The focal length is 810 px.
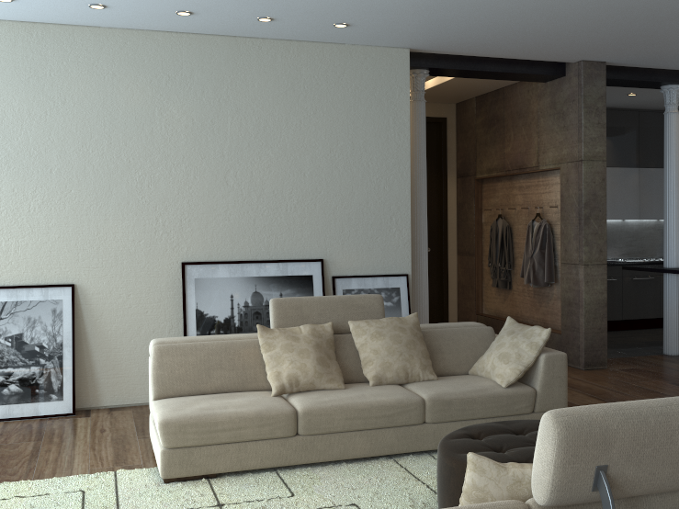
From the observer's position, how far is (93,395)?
21.5 ft

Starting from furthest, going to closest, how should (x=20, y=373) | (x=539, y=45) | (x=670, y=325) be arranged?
1. (x=670, y=325)
2. (x=539, y=45)
3. (x=20, y=373)

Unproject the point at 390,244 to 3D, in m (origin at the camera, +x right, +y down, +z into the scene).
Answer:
(0.45, -0.09, 7.19)

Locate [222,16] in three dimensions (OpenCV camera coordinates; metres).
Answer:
(-0.87, -1.78, 6.11)

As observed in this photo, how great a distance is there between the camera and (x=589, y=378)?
7404 mm

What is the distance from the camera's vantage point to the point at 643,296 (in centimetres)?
1062

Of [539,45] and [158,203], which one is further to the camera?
[539,45]

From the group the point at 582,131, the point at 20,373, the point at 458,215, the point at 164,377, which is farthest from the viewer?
the point at 458,215

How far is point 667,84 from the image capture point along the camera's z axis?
334 inches

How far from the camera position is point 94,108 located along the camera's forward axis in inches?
255

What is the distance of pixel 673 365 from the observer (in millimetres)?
7979

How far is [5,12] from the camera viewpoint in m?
6.05

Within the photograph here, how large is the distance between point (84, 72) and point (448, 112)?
5287 mm

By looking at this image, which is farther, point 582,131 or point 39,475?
point 582,131

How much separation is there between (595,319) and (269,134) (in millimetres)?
3609

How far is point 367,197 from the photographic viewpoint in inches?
280

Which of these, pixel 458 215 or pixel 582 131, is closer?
pixel 582 131

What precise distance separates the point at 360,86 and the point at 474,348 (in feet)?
8.72

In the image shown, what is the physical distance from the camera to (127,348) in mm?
6601

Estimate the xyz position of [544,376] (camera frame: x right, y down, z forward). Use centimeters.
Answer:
(131, 78, 517)

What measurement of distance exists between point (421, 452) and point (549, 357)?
102cm

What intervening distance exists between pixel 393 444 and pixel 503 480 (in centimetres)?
273

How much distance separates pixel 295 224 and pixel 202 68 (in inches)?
58.6
